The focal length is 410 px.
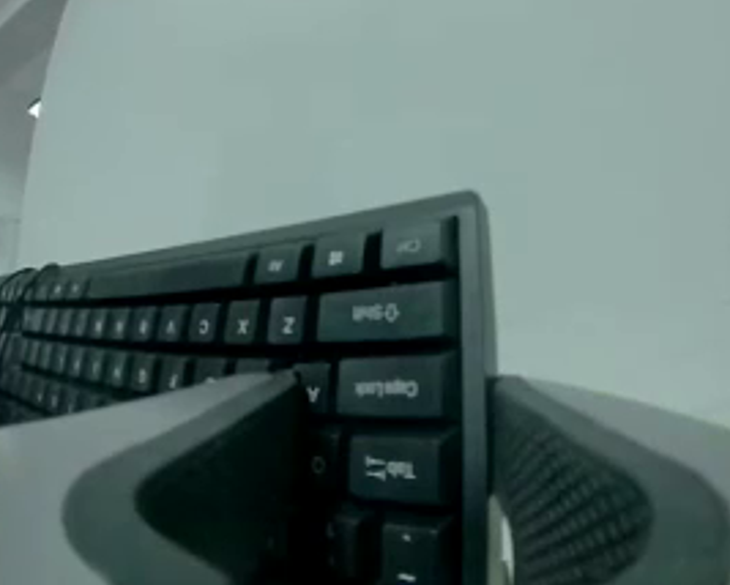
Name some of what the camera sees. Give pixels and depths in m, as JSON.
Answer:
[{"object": "keyboard", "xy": [313, 318], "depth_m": 0.124}]

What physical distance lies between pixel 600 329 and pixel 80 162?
978 millimetres

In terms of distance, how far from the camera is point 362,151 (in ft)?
1.752

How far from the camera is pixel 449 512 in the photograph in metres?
0.110

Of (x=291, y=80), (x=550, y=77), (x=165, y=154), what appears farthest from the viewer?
(x=165, y=154)

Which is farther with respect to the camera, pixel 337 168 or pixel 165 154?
pixel 165 154

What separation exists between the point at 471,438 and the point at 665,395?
422 mm

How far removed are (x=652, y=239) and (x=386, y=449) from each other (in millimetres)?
438

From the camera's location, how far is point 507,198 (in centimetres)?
46.4

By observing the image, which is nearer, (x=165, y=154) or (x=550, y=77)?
(x=550, y=77)

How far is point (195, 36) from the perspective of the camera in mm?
663

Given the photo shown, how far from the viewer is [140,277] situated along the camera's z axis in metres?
0.150

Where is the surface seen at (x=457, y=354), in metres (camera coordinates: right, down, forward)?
(0.025, 0.017, 0.113)

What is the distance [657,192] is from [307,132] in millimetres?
474

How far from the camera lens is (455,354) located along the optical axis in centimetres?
11.3

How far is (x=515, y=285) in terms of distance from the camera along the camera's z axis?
46.2 cm

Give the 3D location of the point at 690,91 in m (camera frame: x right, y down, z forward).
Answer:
(0.402, -0.224, 0.374)

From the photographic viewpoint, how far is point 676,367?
15.57 inches
